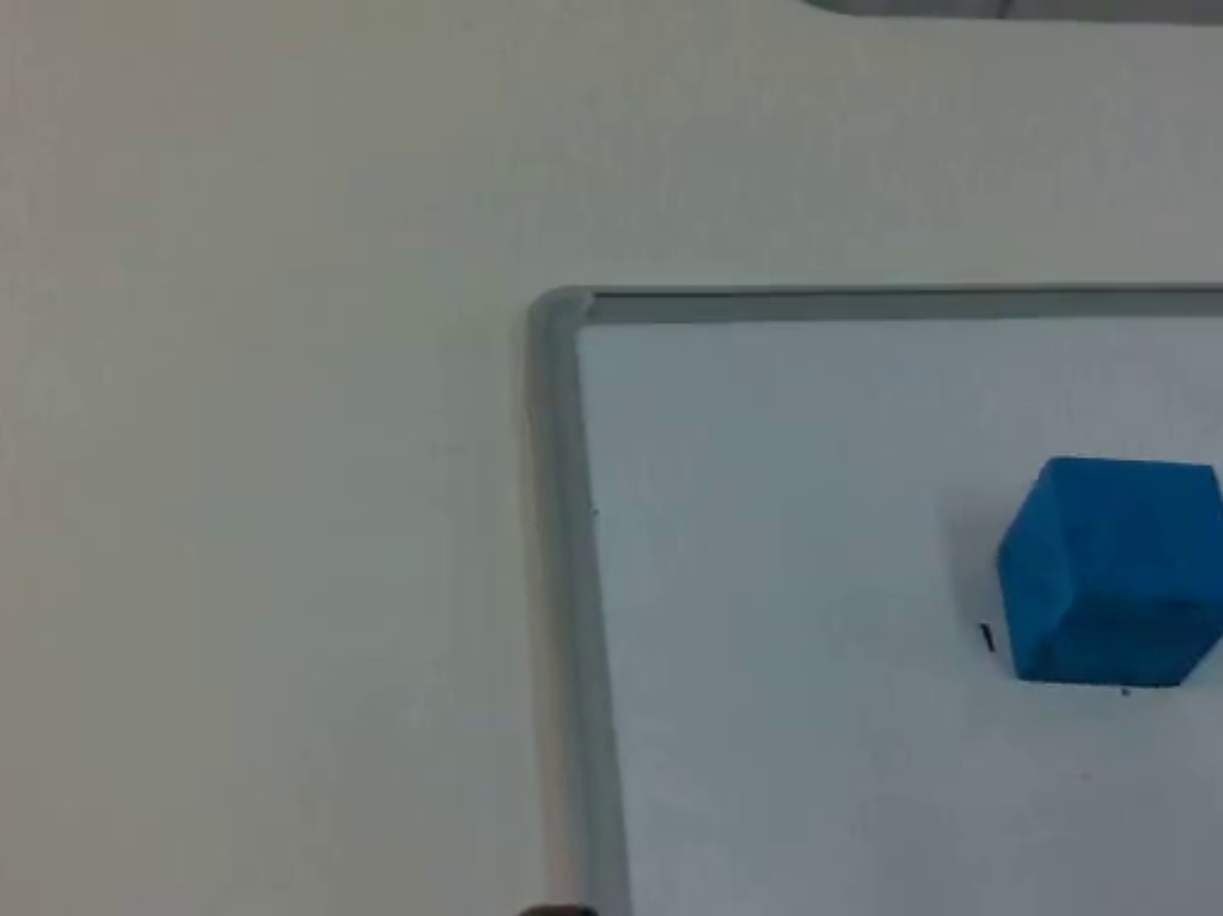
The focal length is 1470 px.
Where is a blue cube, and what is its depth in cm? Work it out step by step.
Position in the image: (1118, 557)
Edge pixels: (1122, 461), (1122, 684)
Size in the image = 684 - 461 = 223 px
Real size: about 6.8 cm
Distance from the camera = focal length * real size / size in the image = 1470 * 6.8 / 223 = 44.8 cm
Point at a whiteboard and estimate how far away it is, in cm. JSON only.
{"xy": [926, 900], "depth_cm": 41.2}
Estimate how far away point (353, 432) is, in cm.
48.2
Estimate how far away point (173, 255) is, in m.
0.52
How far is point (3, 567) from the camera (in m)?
0.44
